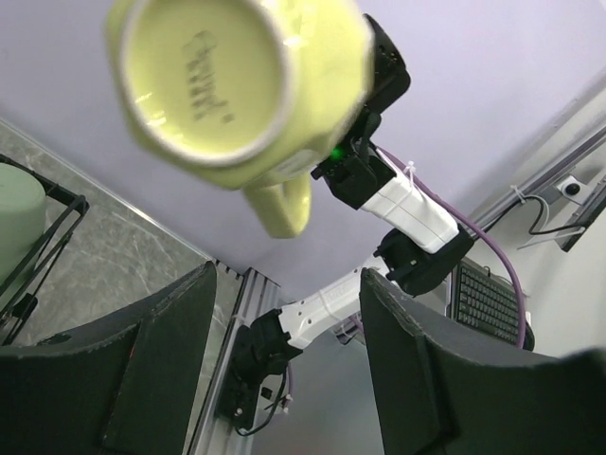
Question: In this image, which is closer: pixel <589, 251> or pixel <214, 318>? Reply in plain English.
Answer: That would be pixel <214, 318>.

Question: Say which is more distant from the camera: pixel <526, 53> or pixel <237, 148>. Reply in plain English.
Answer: Pixel <526, 53> is the farther one.

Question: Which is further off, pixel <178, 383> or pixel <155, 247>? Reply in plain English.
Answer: Pixel <155, 247> is the more distant one.

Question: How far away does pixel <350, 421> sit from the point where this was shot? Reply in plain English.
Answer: 78.1 cm or so.

